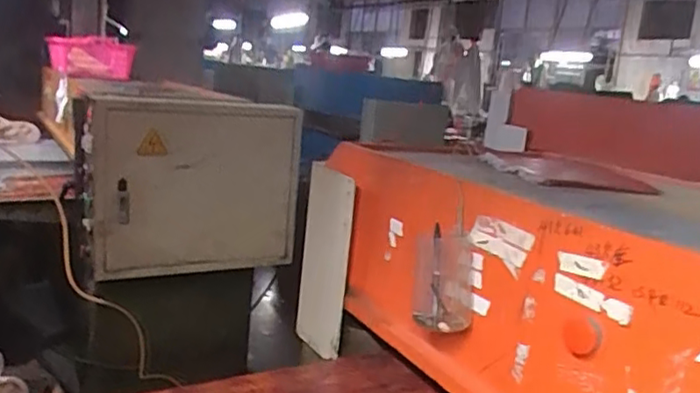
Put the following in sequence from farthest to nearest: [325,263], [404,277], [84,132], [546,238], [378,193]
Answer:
[84,132] > [325,263] > [378,193] > [404,277] > [546,238]

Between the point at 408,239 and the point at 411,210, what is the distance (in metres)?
0.046

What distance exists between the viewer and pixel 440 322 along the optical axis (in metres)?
0.755

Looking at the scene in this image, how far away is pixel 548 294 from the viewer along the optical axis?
0.678m

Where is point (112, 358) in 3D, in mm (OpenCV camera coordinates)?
(-720, 491, 1895)

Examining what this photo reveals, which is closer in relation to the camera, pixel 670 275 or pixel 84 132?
pixel 670 275

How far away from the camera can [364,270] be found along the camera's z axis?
105.7 cm

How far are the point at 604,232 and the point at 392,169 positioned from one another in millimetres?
439

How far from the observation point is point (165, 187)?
5.692 ft

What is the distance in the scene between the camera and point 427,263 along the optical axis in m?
0.771

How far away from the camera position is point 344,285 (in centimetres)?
106.7

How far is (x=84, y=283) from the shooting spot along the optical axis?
182.9 cm

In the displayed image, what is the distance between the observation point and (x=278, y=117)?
1824mm

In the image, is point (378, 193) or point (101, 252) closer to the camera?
point (378, 193)

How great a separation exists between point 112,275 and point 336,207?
0.943m

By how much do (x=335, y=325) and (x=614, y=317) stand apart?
577mm

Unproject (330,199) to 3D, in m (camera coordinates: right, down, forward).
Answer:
(-0.035, 0.005, 1.117)

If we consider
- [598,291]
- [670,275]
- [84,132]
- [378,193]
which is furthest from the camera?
[84,132]

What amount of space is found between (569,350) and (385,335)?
1.125 ft

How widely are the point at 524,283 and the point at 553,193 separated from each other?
0.698 ft

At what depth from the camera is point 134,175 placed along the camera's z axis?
1725mm

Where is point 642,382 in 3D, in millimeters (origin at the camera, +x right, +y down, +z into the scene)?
(274, 174, 584)

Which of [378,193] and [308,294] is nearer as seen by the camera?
[378,193]
